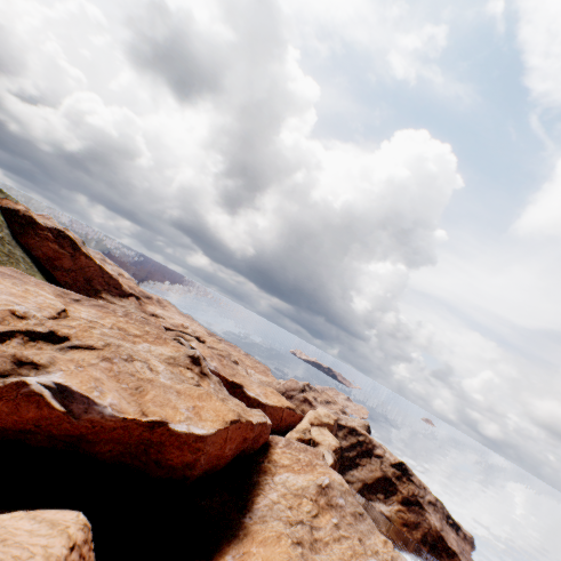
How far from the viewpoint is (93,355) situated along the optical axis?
37579mm

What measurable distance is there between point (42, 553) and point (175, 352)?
126ft

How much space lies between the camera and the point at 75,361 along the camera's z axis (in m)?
32.5

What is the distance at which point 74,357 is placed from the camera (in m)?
35.3

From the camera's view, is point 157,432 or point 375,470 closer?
point 157,432

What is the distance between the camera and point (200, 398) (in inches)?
1623

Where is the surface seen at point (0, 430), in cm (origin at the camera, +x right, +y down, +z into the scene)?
(-1974, 1083, 2640)

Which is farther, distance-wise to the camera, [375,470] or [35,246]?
[375,470]

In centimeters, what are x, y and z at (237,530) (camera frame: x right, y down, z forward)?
(-434, 2545, 3493)

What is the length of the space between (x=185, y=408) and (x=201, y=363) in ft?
60.5

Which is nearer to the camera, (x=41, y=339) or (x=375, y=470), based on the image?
(x=41, y=339)

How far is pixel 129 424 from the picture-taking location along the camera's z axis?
3050 centimetres

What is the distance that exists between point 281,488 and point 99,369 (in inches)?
1067

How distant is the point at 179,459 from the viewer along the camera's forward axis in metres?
34.8

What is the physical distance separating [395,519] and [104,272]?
72.7 m

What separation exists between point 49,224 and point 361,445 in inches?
2898

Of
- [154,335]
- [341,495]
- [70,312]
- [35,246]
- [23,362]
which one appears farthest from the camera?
[35,246]

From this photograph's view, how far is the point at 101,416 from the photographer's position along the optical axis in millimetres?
29248

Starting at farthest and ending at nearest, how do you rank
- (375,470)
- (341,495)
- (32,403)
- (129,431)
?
(375,470)
(341,495)
(129,431)
(32,403)

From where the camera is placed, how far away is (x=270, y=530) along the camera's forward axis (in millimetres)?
34494

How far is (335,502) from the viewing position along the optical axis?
4233cm

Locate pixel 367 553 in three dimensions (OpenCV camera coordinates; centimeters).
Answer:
(926, 2927, 3570)

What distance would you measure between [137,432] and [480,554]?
80.6 meters
